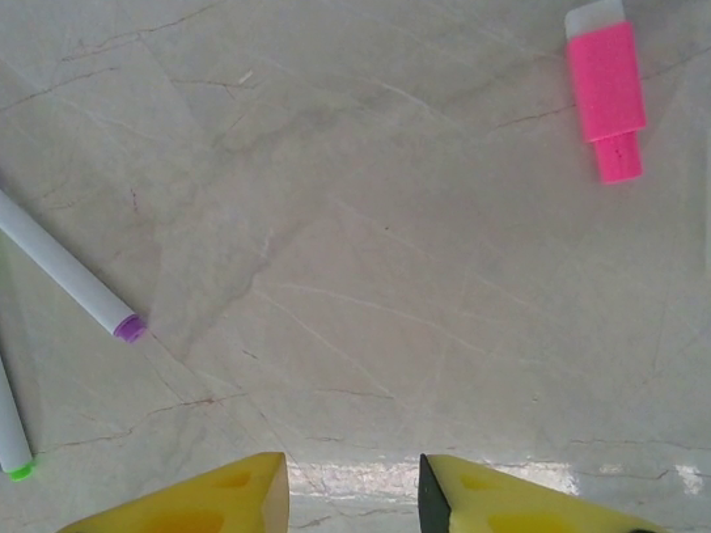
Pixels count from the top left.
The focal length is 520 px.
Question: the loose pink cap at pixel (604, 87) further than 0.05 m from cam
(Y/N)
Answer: Y

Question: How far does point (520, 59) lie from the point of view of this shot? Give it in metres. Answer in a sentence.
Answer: The depth at point (520, 59) is 0.13 m.

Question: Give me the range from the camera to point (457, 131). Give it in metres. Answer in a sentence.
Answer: Measured from the camera, point (457, 131) is 0.14 m away.

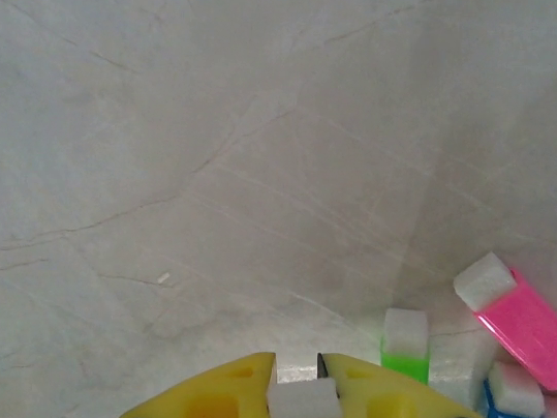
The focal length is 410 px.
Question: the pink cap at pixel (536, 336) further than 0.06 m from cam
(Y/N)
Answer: Y

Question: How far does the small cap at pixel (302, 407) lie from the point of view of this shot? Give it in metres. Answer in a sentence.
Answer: The depth at the small cap at pixel (302, 407) is 0.07 m.

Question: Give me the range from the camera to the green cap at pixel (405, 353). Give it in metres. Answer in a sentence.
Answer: Measured from the camera, the green cap at pixel (405, 353) is 0.09 m away.

